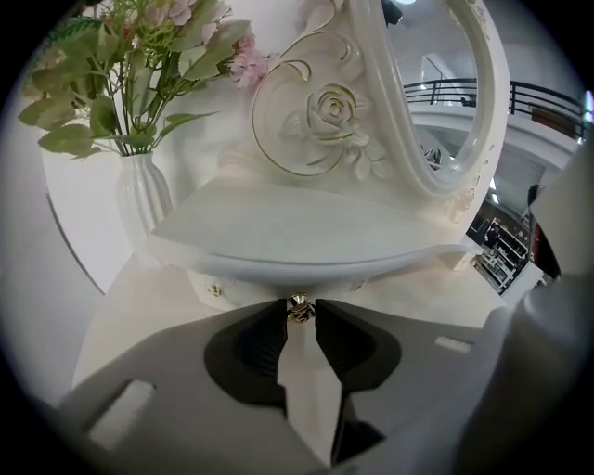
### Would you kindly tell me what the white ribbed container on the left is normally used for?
It is a vase, which is normally used for holding flowers.

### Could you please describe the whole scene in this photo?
A gripper with dark fingertips is reaching towards a gold-coloured knob on a white, ornate dressing table. The furniture has a raised floral decoration with gold trim and a mirror, and a white vase of pink flowers and green leaves stands on the left. A railing and some indoor equipment can be seen in the background on the right.

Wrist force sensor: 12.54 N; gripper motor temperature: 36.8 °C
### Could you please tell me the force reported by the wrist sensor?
The wrist force sensor reports 12.54 N.

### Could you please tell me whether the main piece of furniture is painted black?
No, it is white with gold-coloured details.

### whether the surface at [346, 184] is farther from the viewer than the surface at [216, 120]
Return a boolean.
True

